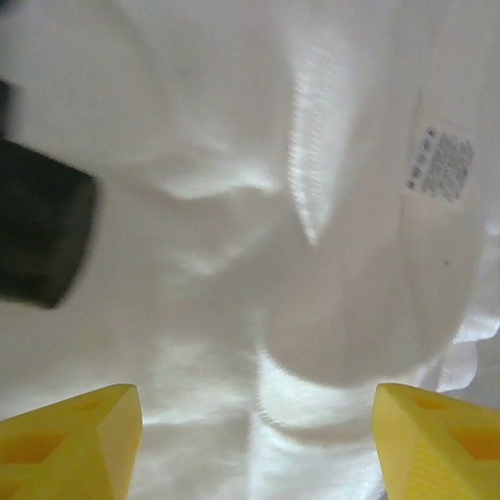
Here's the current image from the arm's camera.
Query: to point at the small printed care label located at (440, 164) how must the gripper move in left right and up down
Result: Right 78 millimetres, then up 30 millimetres.
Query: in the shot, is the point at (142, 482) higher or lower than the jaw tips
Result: Lower.
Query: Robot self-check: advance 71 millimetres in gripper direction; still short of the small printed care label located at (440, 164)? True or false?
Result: True.
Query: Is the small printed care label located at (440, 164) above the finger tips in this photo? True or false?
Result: True.
